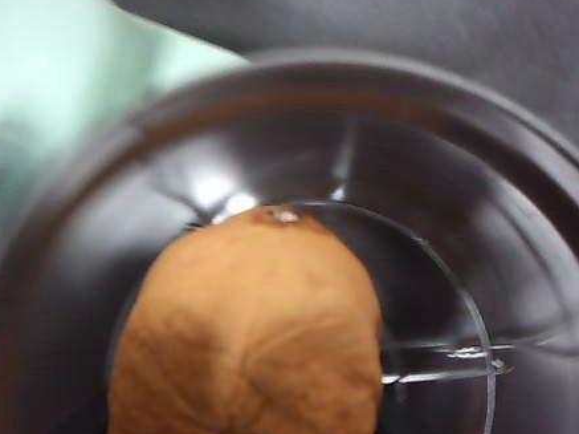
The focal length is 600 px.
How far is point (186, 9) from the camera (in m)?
0.275
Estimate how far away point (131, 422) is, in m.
0.088
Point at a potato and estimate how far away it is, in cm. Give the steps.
Position in the image: (248, 374)
Edge pixels: (111, 388), (379, 396)
Apparent size = √((379 - 111)² + (396 - 388)²) = 268 px
Physical size ≈ 4.1 cm
Distance = focal length · physical size / apparent size = 600 · 4.1 / 268 = 9.2 cm
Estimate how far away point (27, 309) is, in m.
0.145
